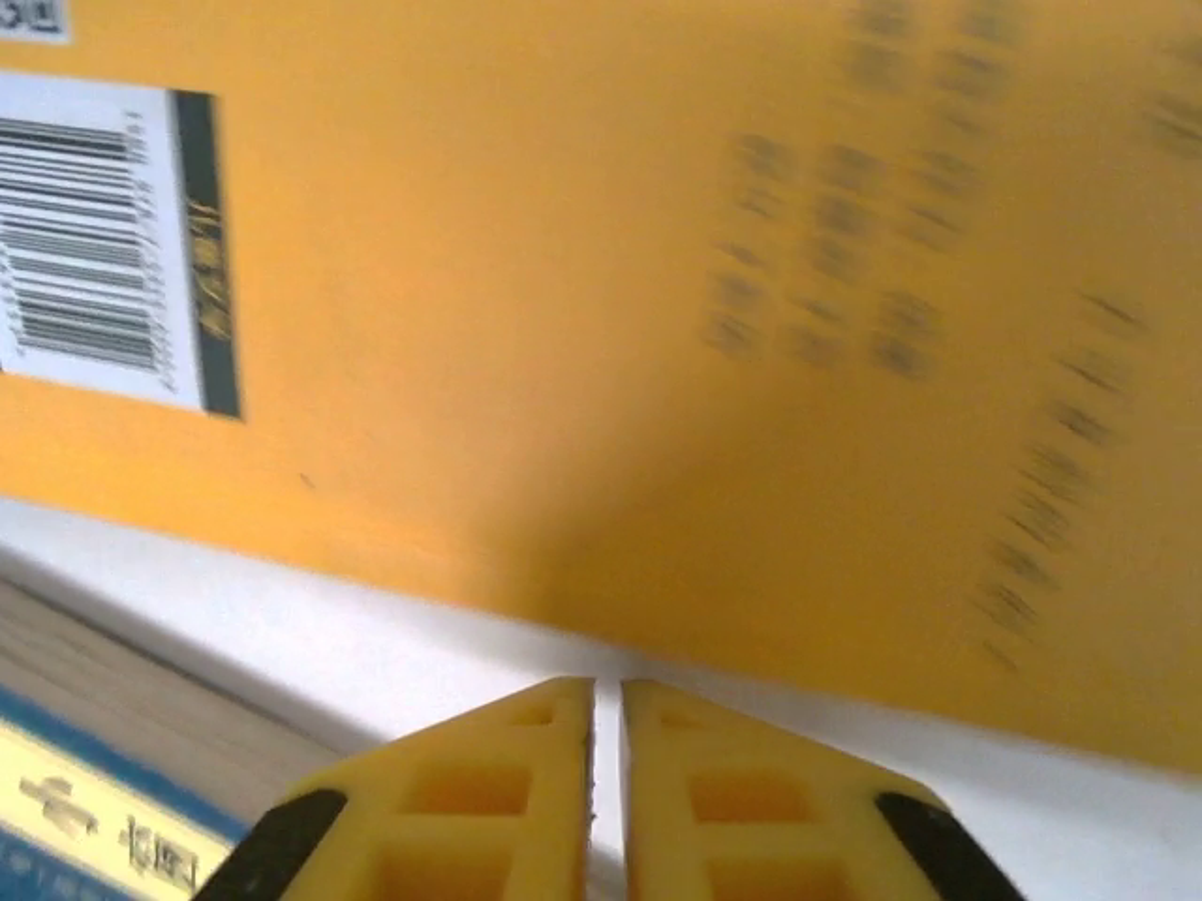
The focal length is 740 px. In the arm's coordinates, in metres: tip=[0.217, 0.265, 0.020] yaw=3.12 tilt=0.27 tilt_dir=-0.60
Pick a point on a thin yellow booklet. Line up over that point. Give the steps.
Thin yellow booklet: pixel (754, 336)
Going straight down, the gripper lands at: (617, 687)
Gap right in the picture ≈ 0.015 m
Gap up in the picture ≈ 0.050 m
Picture right, in the arm's axes = (cos(yaw), sin(yaw)) = (cos(3.12), sin(3.12)) = (-1.000, 0.022)
Picture up, in the arm's axes = (-sin(yaw), cos(yaw)) = (-0.022, -1.000)
Move = gap right × picture right + gap up × picture up = 0.015 × (-1.000, 0.022) + 0.050 × (-0.022, -1.000) = (-0.016, -0.050) m
Target = tip + move = (0.217, 0.265) + (-0.016, -0.050) = (0.201, 0.215) m
Length of the move = √((-0.016)² + (-0.050)²) = 0.052 m
Lined up before the move (within 0.02 m)? 0.052 ≥ 0.02, so no
